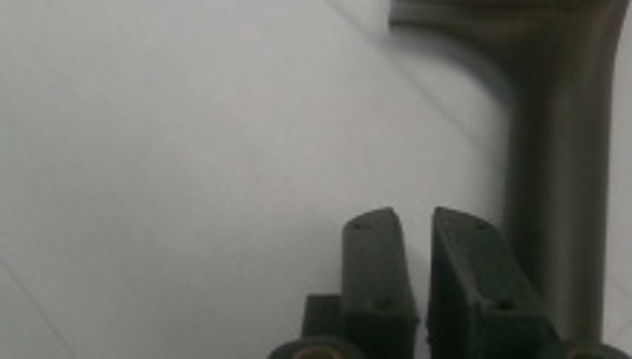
[request] For this image, determine the depth of the handle at pixel 555,176. Use mm. Answer in JSON.
[reply] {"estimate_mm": 118}
[request] Quick one: the surface at 397,239 or the surface at 593,185, which is farther out from the camera? Answer in JSON.
[reply] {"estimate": "surface at 593,185"}
[request] Measure the straight-line distance from the handle at pixel 555,176 to the surface at 374,84. Use mm. Answer in JSON.
[reply] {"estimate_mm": 43}
[request] Now determine: the surface at 484,236 or the surface at 392,50, which is farther from the camera? Answer in JSON.
[reply] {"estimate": "surface at 392,50"}
[request] Depth of the surface at 127,234 from the viewer? Use mm. Answer in JSON.
[reply] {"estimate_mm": 137}
[request] Could you estimate how far the surface at 374,84 is from the camera? Use mm. Answer in JSON.
[reply] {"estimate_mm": 136}
[request] Less than 200mm from the camera: is that where the surface at 504,96 is? Answer in JSON.
[reply] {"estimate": true}
[request] Estimate the real-world distance between the surface at 484,236 and the surface at 593,185. Use mm. Answer in JSON.
[reply] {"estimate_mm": 42}
